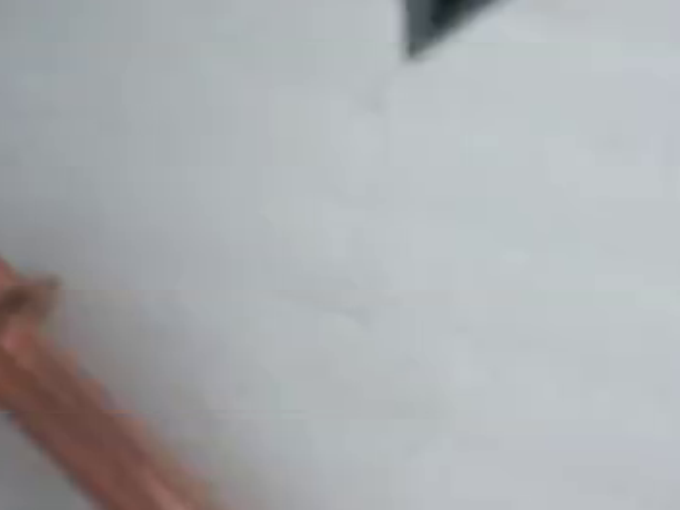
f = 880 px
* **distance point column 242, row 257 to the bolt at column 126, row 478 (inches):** 2.3
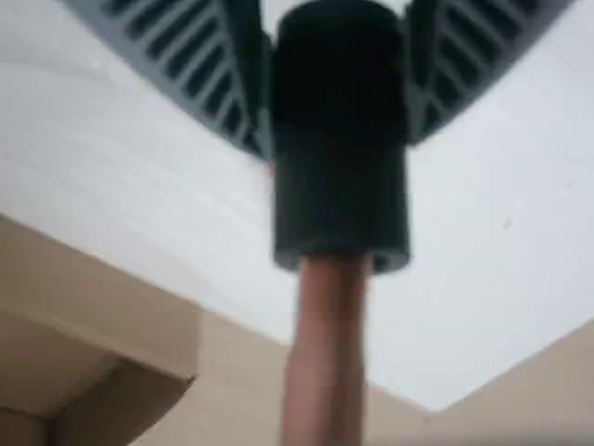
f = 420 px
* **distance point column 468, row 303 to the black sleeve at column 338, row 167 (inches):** 9.8
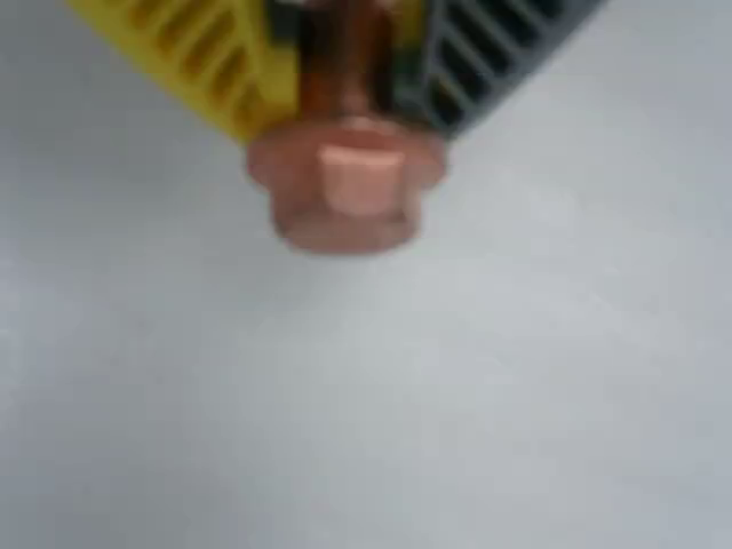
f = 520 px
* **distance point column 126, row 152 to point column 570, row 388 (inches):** 6.7
